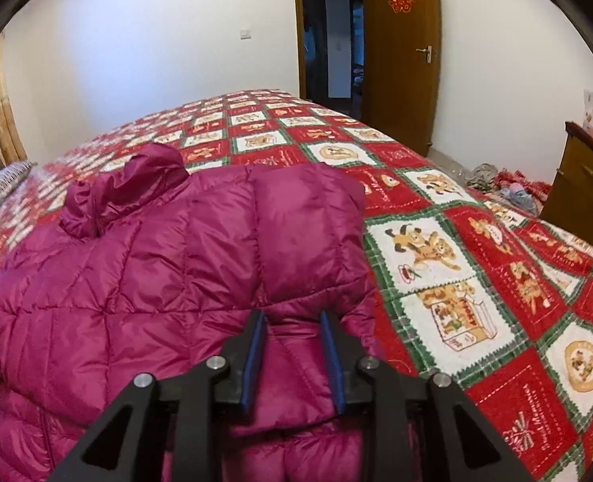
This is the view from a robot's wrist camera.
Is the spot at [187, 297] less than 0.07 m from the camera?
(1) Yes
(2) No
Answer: 2
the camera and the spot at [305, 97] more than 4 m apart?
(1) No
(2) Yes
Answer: 1
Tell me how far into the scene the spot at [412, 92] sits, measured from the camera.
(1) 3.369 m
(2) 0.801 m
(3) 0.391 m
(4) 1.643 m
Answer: 4
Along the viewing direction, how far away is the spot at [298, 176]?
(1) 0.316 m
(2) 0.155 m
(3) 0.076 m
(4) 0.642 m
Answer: 2
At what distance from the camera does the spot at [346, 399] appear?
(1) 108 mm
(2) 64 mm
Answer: 2
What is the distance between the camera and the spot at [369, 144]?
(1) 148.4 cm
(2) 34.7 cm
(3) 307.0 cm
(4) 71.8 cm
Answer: 2
